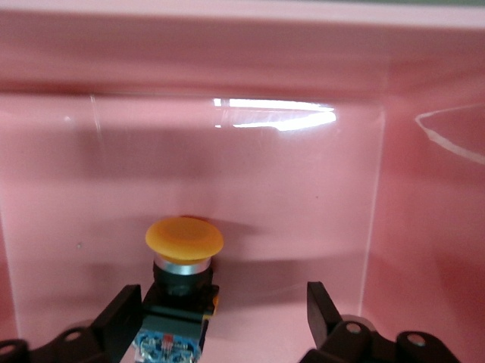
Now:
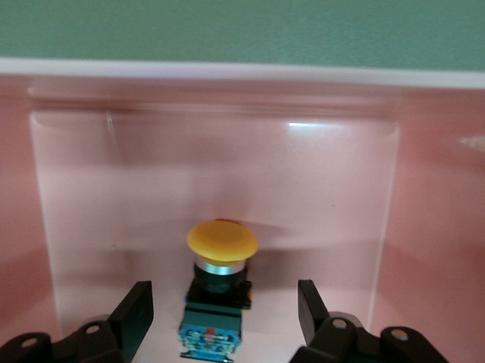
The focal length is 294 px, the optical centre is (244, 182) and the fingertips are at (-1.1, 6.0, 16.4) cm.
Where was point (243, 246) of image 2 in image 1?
[208, 244]
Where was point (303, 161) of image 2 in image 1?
[283, 150]
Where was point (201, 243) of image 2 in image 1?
[161, 241]
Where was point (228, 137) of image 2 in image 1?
[202, 123]
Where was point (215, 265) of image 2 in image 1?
[175, 263]
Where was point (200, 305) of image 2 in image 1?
[158, 308]
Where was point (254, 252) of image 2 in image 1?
[219, 250]
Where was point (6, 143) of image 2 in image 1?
out of view
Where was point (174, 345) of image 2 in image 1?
[130, 352]
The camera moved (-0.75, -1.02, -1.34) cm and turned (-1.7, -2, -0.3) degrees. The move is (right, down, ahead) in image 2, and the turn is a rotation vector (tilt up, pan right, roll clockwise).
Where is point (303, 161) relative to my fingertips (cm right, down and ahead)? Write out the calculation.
Match in image 1: (283, 150)
Lens distortion: small
With the camera's turn undone = (283, 150) rotated by (1.7, 2, 0.3) degrees = (294, 141)
Disparity in y = 141 - 161 = -20 px
Pixels from centre = 141 - 182 = -41 px
Depth = (focal length * move down - pixels from centre * move ahead) / disparity = (294 * (-1.02) - (-41) * (-1.34)) / (-20) = (-299.88 - 54.94) / (-20) = -354.82 / (-20) = 17.7 cm
Right of the camera = (x - centre x) * depth / focal length = (303 - 244) * 17.7 / 294 = 3.6 cm
Down from the camera = (y - centre y) * depth / focal length = (161 - 182) * 17.7 / 294 = -1.3 cm
Offset = (right, down, depth) - fingertips = (3.6, -1.3, 17.7) - (-1.1, 6.0, 16.4) = (4.7, -7.3, 1.3) cm
Would closing now pinch that exact spot? no
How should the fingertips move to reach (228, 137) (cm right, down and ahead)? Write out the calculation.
Match in image 1: (202, 123)
Lens distortion: small
With the camera's turn undone = (202, 123) rotated by (1.7, 2, 0.3) degrees = (213, 114)
Disparity in y = 114 - 137 = -23 px
Pixels from centre = 114 - 182 = -68 px
Depth = (focal length * move down - pixels from centre * move ahead) / disparity = (294 * (-1.02) - (-68) * (-1.34)) / (-23) = (-299.88 - 91.12) / (-23) = -391 / (-23) = 17.0 cm
Right of the camera = (x - centre x) * depth / focal length = (228 - 244) * 17.0 / 294 = -0.9 cm
Down from the camera = (y - centre y) * depth / focal length = (137 - 182) * 17.0 / 294 = -2.6 cm
Offset = (right, down, depth) - fingertips = (-0.9, -2.6, 17.0) - (-1.1, 6.0, 16.4) = (0.2, -8.6, 0.6) cm
Would closing now pinch that exact spot? no
